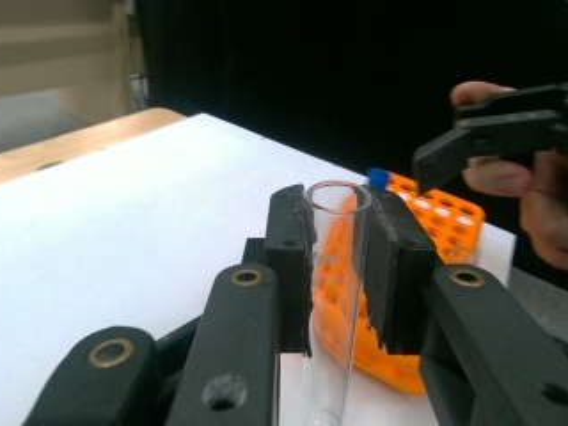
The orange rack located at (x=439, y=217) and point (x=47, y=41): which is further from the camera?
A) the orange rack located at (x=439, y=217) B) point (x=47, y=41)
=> B)
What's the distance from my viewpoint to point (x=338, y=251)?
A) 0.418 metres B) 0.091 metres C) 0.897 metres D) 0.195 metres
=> B)
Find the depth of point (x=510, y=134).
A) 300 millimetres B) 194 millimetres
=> B)
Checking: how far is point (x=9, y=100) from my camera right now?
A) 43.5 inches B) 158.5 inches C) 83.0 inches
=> C)
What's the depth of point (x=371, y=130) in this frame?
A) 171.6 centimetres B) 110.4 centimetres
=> B)
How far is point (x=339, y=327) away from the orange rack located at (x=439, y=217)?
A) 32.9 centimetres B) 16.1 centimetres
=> A)
